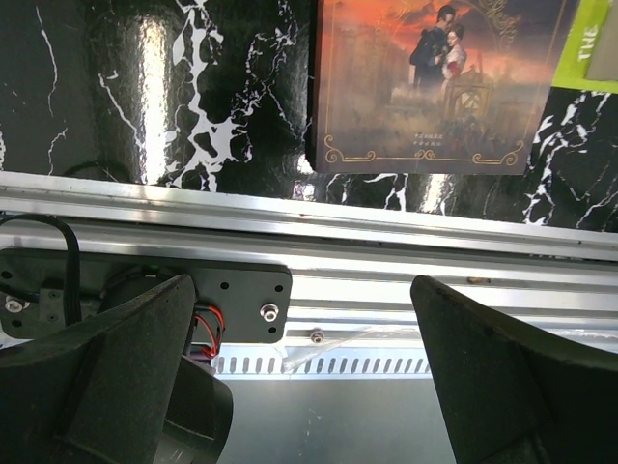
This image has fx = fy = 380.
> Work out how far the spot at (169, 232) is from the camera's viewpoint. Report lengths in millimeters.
272 millimeters
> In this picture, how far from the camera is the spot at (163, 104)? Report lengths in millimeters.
223 millimeters
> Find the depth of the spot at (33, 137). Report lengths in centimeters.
21.8 centimeters
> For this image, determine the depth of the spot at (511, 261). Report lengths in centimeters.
32.8 centimeters
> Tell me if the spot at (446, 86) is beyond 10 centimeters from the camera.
Yes
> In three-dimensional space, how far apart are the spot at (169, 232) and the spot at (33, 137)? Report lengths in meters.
0.098 meters
